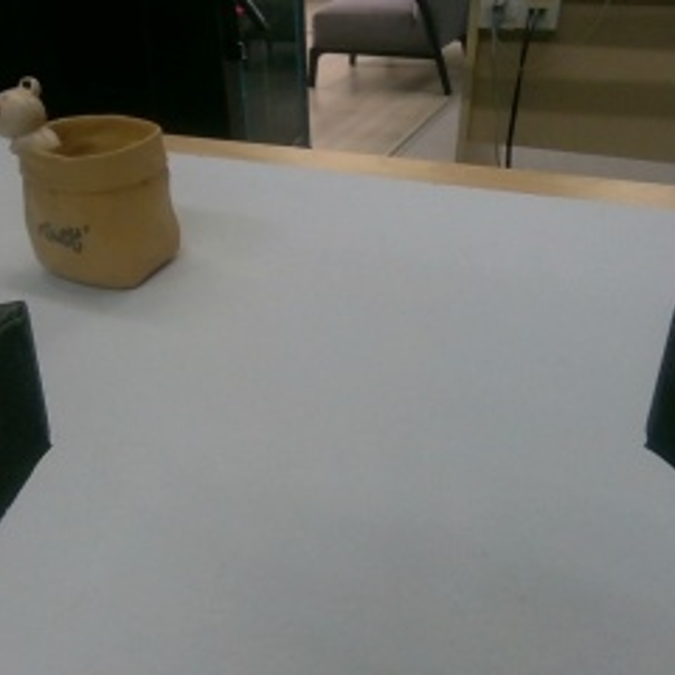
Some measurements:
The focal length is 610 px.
Is the pot small enough across to fit a 30 mm opening? Yes or no?
No.

I want to know how far the pot is from the camera. Measure in millimeters.
313 mm.

